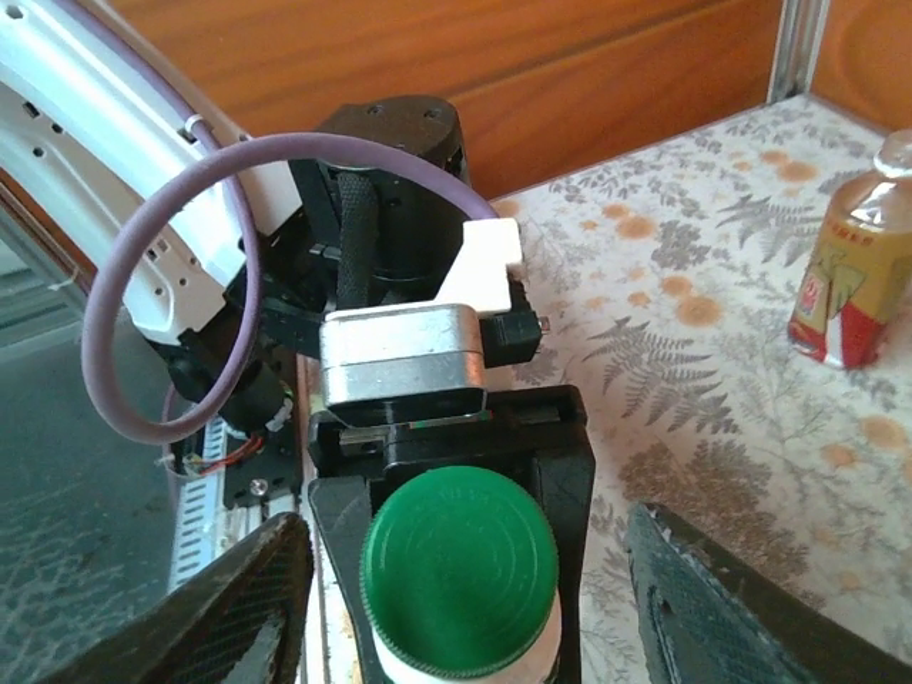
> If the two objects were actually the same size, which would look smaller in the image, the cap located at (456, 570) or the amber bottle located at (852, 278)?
the amber bottle
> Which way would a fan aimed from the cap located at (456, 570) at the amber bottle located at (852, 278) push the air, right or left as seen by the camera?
right
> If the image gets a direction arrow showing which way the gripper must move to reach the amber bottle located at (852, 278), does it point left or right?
right
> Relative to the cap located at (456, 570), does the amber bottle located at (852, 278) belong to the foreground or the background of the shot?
the background
